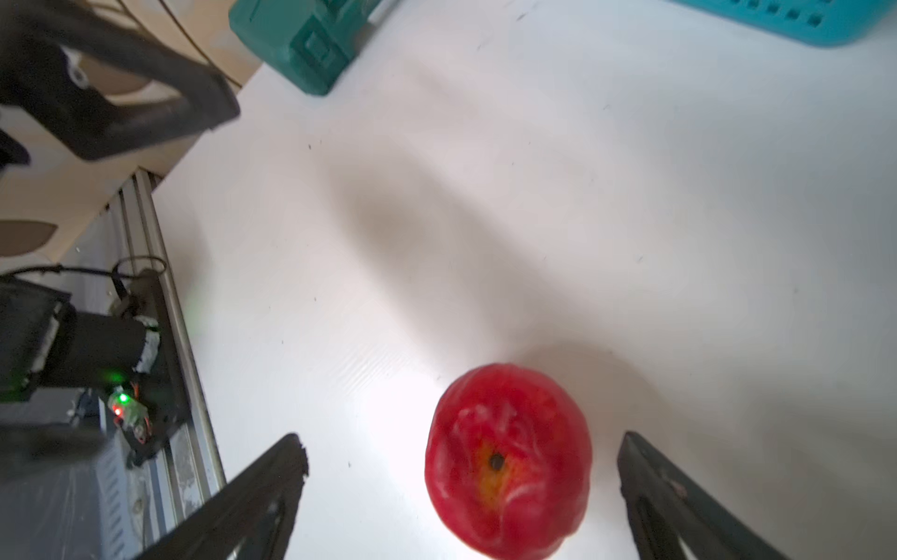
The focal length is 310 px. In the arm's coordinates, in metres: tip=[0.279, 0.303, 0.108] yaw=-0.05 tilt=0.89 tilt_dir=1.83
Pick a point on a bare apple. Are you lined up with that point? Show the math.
Bare apple: pixel (509, 465)
Spot straight below the gripper: (487, 443)
Offset right in the picture ≈ 0.009 m
Offset up in the picture ≈ -0.007 m
Picture right, in the arm's axes = (cos(yaw), sin(yaw)) = (cos(-0.05), sin(-0.05)) = (0.999, -0.050)
Picture up, in the arm's axes = (-sin(yaw), cos(yaw)) = (0.050, 0.999)
Move = offset right × picture right + offset up × picture up = 0.009 × (0.999, -0.050) + (-0.007) × (0.050, 0.999) = (0.009, -0.007) m
Target = tip + move = (0.279, 0.303) + (0.009, -0.007) = (0.288, 0.296) m
Length of the move = √(0.009² + (-0.007)²) = 0.011 m
Lined up (within 0.02 m)? 0.011 < 0.02, so yes
